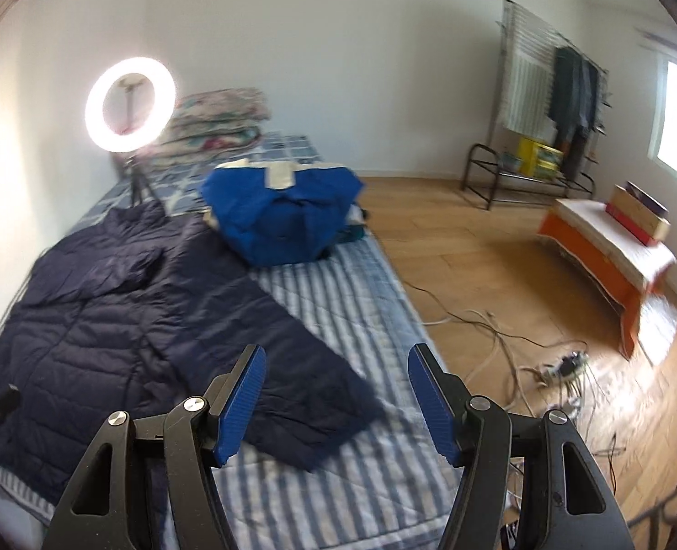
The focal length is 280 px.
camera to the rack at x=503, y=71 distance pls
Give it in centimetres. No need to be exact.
124 cm
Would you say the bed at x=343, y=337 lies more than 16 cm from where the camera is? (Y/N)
Y
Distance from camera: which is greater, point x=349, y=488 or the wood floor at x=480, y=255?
the wood floor at x=480, y=255
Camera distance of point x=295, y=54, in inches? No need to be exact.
51 in
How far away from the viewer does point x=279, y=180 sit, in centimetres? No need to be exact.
55 cm
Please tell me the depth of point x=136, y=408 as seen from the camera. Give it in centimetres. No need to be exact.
24 cm
